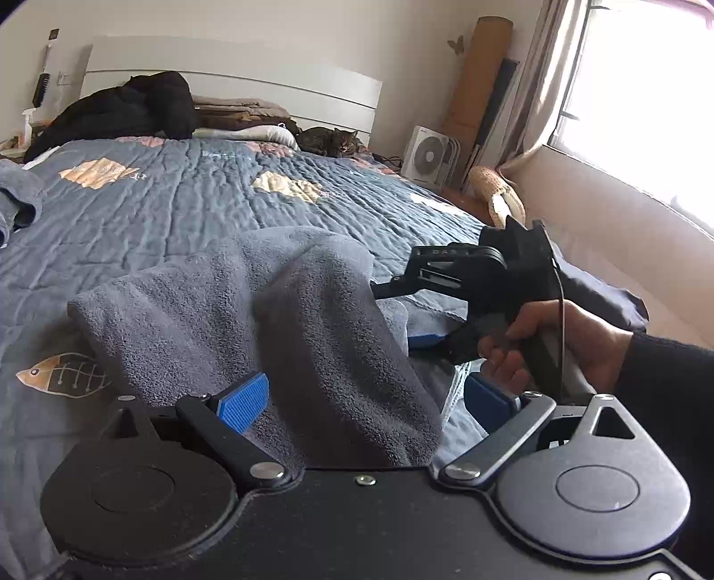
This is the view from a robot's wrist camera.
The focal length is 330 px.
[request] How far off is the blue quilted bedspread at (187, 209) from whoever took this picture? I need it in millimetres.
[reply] approx. 540 millimetres
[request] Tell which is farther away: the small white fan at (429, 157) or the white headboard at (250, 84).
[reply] the small white fan
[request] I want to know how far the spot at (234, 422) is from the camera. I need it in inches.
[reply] approx. 4.0 inches
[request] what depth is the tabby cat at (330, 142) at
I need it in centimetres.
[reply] approx. 151.1 centimetres
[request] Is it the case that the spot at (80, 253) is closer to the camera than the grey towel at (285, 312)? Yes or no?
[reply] no
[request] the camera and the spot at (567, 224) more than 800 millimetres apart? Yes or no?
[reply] yes
